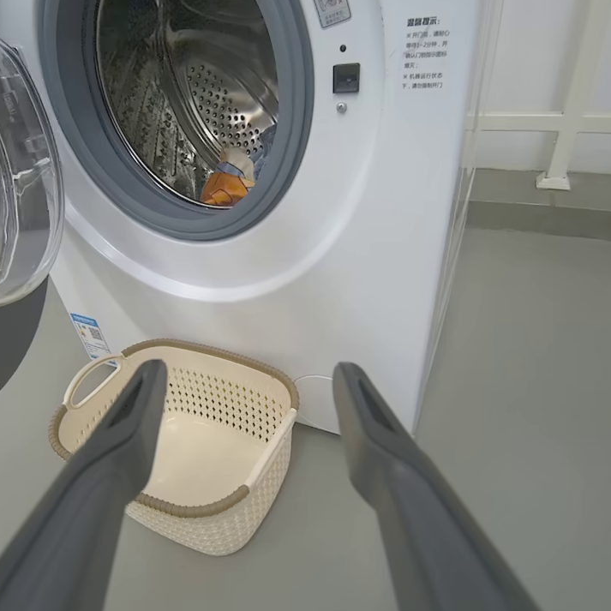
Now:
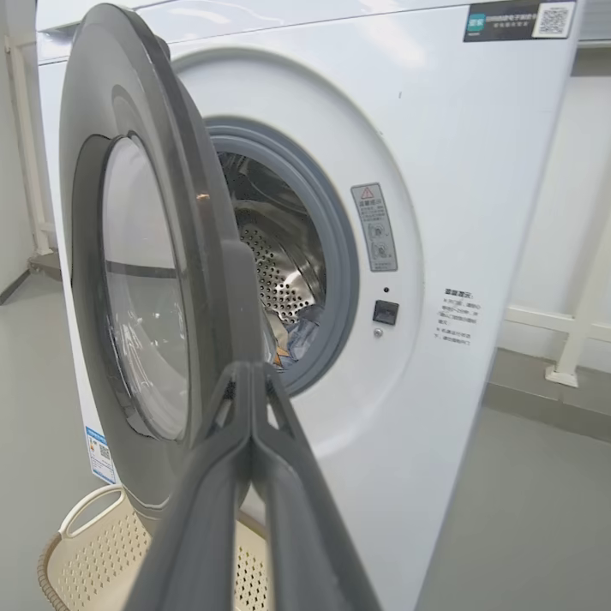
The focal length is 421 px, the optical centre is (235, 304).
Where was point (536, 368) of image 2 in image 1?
[526, 180]
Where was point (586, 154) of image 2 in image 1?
out of view
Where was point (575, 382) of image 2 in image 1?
[567, 185]
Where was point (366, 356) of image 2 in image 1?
[333, 141]
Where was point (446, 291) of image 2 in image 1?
[409, 23]
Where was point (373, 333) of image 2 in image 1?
[336, 110]
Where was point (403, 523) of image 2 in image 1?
[395, 316]
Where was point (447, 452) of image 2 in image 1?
[432, 225]
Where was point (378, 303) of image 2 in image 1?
[336, 69]
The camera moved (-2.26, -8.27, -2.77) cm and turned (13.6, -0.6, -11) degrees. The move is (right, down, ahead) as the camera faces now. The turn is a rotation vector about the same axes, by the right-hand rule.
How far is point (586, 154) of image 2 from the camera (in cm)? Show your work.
In image 1: out of view, so can't triangulate
Estimated depth ≈ 85.8 cm
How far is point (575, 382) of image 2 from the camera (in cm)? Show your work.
In image 1: (567, 185)
Lens distortion: too large to triangulate
Estimated depth ≈ 98.1 cm
